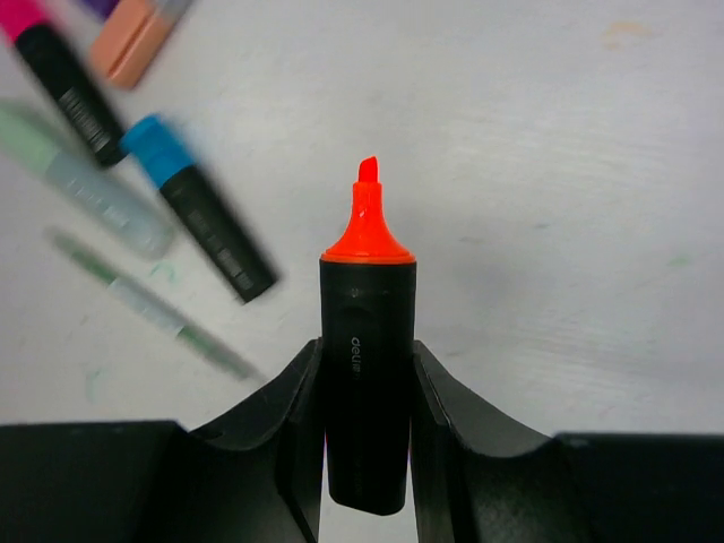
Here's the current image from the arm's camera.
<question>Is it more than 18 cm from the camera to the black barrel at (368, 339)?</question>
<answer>no</answer>
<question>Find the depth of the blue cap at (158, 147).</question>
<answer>21.9 cm</answer>
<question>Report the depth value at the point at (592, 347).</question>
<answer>21.2 cm</answer>
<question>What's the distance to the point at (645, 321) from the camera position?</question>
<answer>20.5 cm</answer>
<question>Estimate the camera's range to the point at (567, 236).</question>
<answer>20.6 cm</answer>
